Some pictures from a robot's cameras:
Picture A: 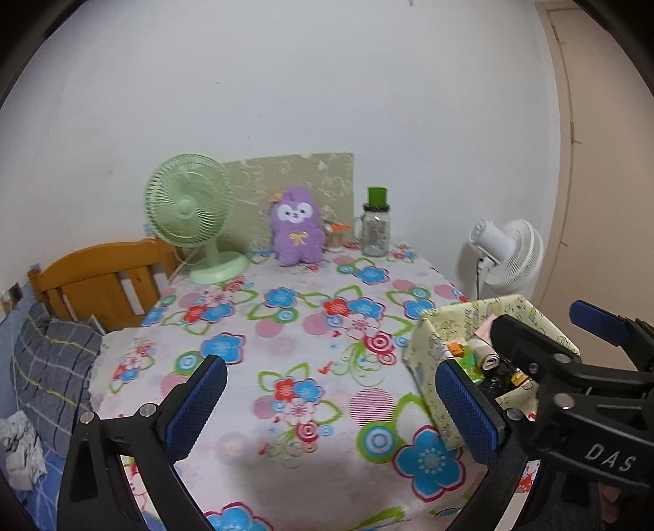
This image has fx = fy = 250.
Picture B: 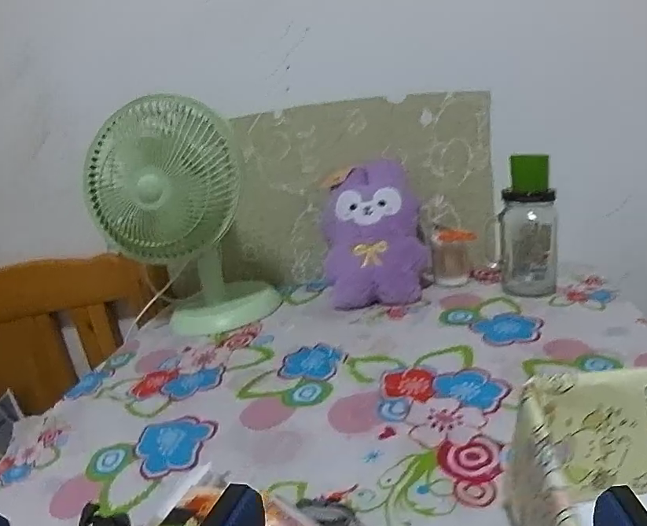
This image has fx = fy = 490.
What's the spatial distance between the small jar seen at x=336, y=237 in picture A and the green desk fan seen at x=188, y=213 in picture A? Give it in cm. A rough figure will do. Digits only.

40

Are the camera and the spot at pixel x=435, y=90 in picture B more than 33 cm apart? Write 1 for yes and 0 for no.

1

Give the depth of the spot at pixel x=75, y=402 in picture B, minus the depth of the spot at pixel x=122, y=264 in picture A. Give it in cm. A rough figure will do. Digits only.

-13

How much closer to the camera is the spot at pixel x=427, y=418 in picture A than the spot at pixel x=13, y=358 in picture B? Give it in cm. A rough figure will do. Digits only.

66

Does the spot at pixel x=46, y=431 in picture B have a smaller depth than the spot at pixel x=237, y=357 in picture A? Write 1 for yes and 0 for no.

0

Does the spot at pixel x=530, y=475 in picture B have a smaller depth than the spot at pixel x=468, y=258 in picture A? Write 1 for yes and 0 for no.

1

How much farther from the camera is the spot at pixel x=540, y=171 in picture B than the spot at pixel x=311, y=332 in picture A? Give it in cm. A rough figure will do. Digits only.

14

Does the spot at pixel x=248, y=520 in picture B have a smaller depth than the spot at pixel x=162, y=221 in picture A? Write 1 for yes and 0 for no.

1

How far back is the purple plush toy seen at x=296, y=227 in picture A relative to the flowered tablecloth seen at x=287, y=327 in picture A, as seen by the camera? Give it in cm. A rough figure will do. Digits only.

19

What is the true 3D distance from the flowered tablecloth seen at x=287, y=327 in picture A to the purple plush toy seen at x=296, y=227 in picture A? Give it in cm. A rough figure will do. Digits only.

29

